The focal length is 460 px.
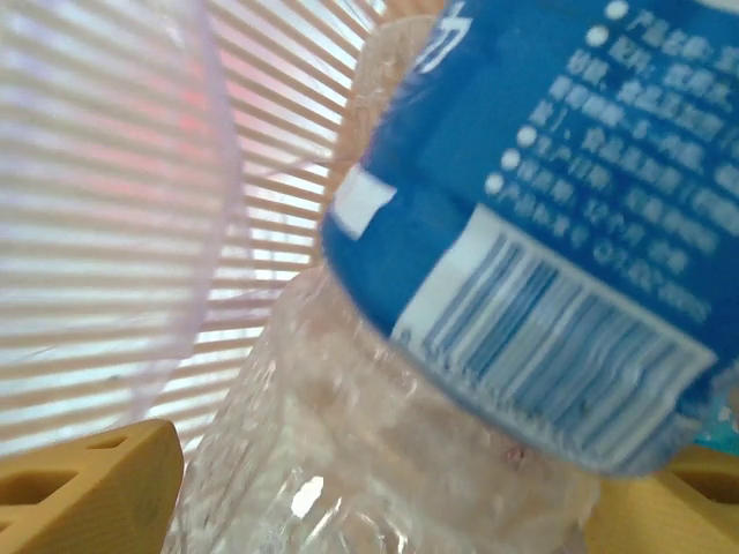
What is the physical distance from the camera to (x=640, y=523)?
0.070m

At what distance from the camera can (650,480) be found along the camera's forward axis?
0.067 m

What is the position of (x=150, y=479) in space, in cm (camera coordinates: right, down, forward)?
(-4.0, 3.7, 8.2)

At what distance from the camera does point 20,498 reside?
71 millimetres

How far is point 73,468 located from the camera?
0.233ft

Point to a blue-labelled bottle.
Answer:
(544,231)

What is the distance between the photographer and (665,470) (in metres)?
0.068

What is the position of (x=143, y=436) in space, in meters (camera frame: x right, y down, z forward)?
(-0.041, 0.029, 0.082)

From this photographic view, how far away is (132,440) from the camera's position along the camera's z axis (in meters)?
0.080

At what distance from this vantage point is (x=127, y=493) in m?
0.075

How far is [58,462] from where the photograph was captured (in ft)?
0.238
